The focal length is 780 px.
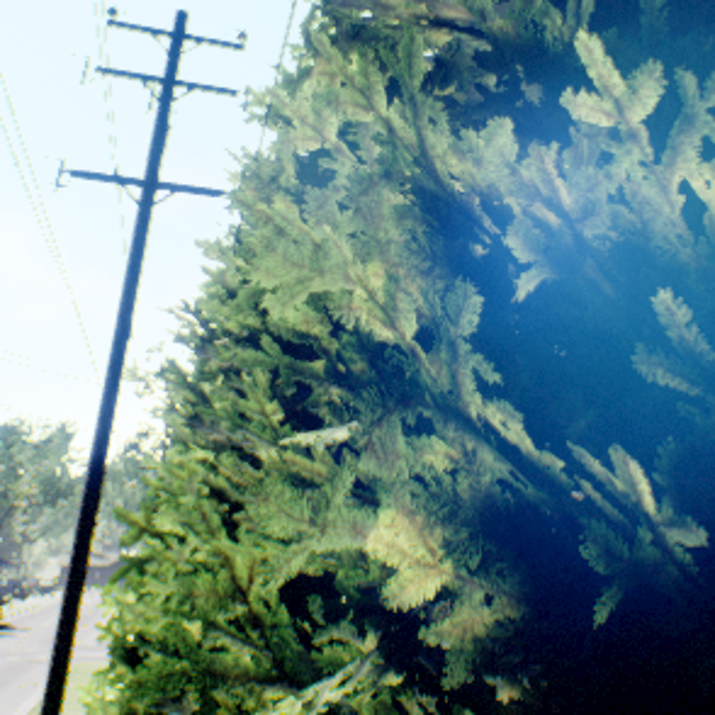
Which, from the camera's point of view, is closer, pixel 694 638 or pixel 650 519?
pixel 650 519

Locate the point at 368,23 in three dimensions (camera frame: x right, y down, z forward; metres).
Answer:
(0.05, -1.43, 3.13)

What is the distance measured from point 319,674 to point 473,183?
5.40 ft

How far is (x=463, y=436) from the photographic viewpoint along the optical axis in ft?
6.31

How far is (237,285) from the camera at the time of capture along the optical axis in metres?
8.52

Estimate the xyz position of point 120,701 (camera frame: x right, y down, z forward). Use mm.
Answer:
(-3228, 4608, 12511)

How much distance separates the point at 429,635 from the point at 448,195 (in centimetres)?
106

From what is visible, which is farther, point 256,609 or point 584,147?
point 256,609

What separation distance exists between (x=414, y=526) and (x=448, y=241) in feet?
2.44

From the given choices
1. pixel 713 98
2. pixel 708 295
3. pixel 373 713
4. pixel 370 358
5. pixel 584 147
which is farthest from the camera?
pixel 373 713

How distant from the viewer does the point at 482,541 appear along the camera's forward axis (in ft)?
6.44

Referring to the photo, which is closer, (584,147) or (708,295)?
(708,295)

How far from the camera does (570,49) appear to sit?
2310mm

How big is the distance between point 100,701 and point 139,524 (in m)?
5.12

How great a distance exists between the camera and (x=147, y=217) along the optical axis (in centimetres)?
1080

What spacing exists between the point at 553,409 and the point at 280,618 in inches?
49.2

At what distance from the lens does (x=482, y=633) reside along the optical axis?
1990 mm

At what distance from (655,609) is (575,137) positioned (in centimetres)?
126

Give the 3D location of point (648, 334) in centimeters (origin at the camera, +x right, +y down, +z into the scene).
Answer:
(74, -6, 195)

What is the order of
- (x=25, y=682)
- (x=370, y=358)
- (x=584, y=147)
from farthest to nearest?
(x=25, y=682), (x=370, y=358), (x=584, y=147)

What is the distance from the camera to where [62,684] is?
9.55 m

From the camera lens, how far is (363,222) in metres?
2.12

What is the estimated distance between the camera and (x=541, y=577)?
2001 mm
